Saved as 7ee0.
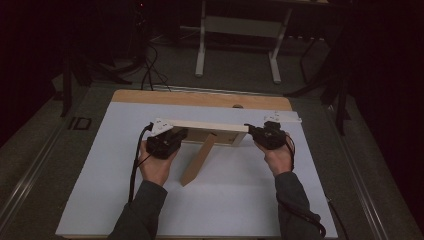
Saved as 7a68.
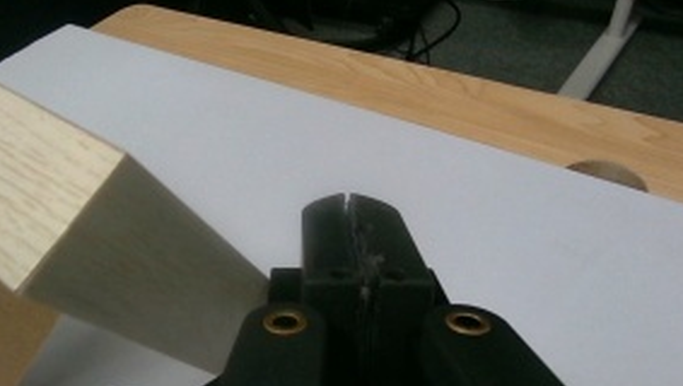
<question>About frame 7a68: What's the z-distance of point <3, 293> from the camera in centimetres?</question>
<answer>16.1 centimetres</answer>
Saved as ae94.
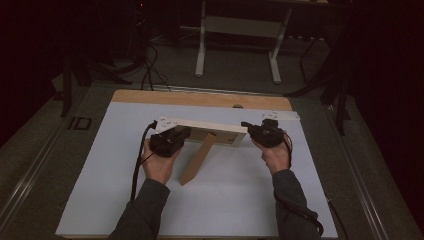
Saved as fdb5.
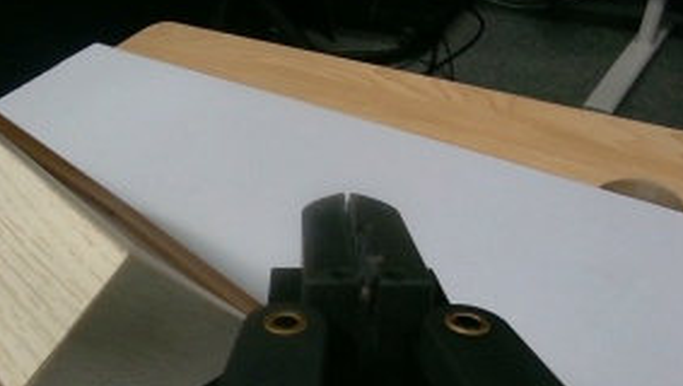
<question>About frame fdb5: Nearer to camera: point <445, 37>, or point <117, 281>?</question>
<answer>point <117, 281></answer>
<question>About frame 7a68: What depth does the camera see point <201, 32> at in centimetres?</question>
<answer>54.8 centimetres</answer>
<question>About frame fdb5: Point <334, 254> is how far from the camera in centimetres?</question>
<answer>8.6 centimetres</answer>
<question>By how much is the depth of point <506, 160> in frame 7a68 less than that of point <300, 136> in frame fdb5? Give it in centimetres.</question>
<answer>5.4 centimetres</answer>
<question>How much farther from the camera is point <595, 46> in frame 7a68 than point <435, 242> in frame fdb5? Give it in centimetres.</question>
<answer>121.5 centimetres</answer>
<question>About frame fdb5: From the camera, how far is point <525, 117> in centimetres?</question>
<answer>41.0 centimetres</answer>
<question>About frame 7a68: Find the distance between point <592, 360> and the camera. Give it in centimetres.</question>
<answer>23.8 centimetres</answer>
